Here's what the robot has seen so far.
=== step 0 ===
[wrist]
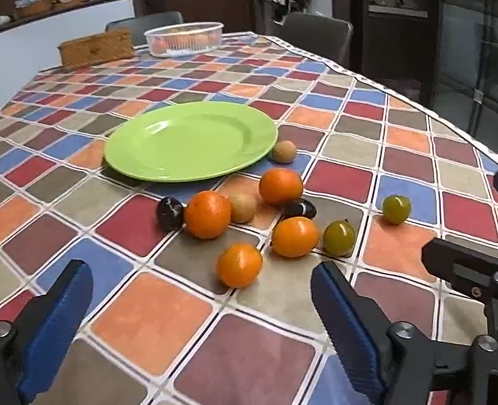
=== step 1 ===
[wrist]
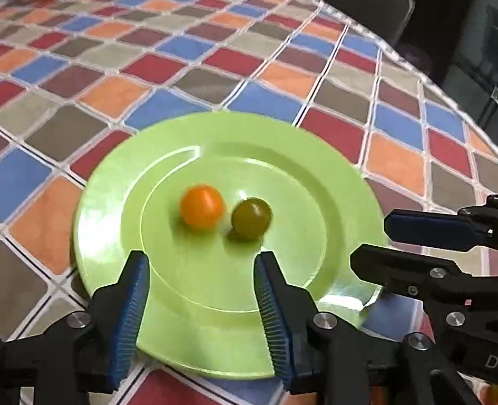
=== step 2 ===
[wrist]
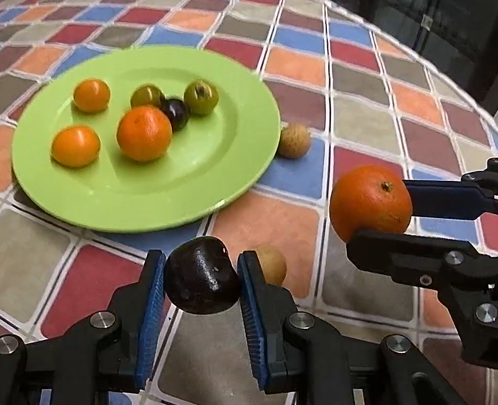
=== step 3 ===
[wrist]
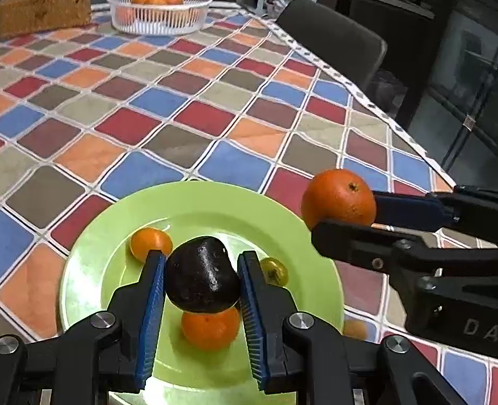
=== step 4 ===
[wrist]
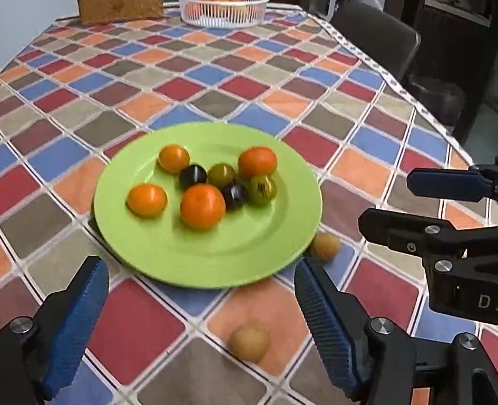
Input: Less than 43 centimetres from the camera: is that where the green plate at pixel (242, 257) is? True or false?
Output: true
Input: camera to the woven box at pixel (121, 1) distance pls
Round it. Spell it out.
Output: seventy-four centimetres
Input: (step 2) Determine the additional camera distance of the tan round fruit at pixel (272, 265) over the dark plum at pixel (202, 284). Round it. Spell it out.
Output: seven centimetres
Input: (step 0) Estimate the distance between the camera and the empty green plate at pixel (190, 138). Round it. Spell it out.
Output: forty-two centimetres
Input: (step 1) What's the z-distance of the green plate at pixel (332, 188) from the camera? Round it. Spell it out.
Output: twenty-six centimetres
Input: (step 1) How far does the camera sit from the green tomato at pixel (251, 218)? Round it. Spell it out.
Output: twenty-one centimetres
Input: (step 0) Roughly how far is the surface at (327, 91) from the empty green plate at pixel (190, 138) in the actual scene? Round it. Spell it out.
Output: thirty-one centimetres
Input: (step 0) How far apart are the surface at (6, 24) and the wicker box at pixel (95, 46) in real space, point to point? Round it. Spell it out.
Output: one hundred thirty-two centimetres
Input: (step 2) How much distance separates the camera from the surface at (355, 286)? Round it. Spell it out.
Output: twenty centimetres
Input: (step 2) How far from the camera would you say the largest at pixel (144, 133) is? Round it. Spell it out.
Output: twenty-one centimetres
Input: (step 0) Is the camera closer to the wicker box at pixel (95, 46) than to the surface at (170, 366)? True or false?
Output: false
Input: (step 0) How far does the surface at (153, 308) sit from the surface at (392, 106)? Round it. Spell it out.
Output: fifty-one centimetres
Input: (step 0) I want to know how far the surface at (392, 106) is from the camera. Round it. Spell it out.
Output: fifty-two centimetres
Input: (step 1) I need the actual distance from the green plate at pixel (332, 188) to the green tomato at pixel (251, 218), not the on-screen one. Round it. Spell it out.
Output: eight centimetres
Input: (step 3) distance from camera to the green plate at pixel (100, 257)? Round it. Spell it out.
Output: twenty-four centimetres
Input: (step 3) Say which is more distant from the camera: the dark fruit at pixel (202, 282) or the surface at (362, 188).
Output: the surface at (362, 188)
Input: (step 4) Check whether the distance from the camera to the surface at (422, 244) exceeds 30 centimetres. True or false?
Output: false
